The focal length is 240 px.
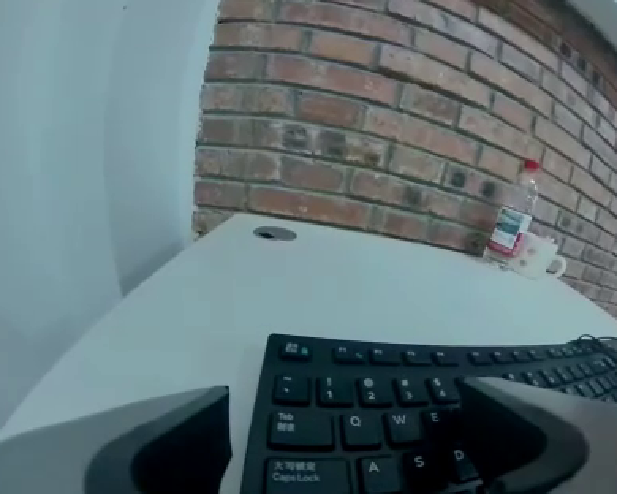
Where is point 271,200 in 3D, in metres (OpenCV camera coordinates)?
(-0.070, -0.088, 0.452)

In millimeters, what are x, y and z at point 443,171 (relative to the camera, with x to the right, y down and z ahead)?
(257, -152, 414)

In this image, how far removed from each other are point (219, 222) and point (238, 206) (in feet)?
0.17

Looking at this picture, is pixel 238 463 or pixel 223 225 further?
pixel 223 225

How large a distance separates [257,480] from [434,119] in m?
0.52

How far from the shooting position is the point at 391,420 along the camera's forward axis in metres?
0.08

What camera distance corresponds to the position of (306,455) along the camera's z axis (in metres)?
0.07

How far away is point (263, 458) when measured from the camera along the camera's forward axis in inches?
2.71

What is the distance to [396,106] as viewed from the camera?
1.263ft

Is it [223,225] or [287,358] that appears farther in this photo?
[223,225]

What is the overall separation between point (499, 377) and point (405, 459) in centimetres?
7.5

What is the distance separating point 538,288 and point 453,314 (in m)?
0.31

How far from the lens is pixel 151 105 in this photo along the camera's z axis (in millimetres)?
300

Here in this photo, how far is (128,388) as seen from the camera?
100 mm

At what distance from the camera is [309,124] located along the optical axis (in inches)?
15.95

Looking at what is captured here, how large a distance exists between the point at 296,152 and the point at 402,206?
0.22 meters

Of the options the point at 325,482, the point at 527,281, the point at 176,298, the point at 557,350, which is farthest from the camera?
the point at 527,281

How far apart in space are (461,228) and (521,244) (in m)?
0.14

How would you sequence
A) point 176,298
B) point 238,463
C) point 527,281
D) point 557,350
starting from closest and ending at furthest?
point 238,463 < point 557,350 < point 176,298 < point 527,281

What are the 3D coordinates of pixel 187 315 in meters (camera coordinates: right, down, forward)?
(-0.090, 0.049, 0.165)

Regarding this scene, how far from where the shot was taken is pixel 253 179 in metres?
0.44

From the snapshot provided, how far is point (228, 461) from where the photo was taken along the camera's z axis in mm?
77

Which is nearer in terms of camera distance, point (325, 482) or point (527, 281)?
point (325, 482)
